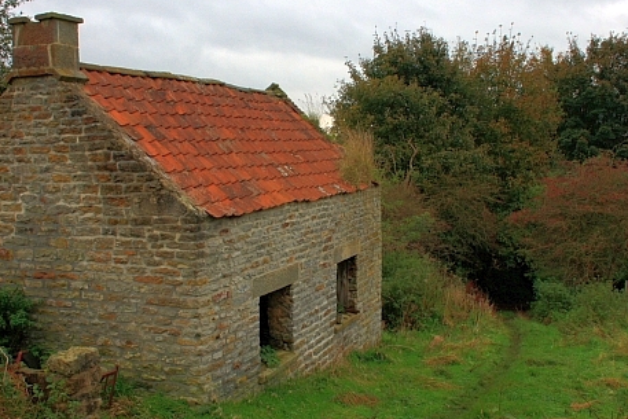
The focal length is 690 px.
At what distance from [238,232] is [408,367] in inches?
195

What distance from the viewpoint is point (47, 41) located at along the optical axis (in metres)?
8.31

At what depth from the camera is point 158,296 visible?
809 centimetres

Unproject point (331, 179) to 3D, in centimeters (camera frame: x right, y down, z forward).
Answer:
(31, -51, 1178)

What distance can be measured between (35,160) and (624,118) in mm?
24740

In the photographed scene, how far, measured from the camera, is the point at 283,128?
12364 millimetres

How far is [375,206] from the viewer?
1358 centimetres

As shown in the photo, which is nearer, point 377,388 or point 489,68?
point 377,388

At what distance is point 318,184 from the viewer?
11.1 meters

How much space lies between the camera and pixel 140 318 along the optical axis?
324 inches

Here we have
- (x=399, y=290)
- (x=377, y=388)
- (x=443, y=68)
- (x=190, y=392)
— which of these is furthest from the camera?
(x=443, y=68)

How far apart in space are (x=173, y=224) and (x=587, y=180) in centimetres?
1572

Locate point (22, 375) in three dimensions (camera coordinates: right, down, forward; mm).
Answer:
(-2700, 1544, 6417)

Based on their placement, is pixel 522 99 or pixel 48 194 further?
pixel 522 99

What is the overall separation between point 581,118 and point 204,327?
955 inches

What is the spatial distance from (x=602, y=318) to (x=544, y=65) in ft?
57.6

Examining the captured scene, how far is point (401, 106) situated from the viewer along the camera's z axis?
23091 millimetres

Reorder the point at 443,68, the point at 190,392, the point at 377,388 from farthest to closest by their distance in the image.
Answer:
the point at 443,68, the point at 377,388, the point at 190,392

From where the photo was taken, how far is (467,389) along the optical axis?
10.7 metres

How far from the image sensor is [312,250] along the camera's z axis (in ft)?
34.8

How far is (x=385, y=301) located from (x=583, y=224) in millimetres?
8236

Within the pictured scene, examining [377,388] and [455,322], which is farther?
[455,322]

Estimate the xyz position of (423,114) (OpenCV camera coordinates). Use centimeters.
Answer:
(368, -316, 2304)
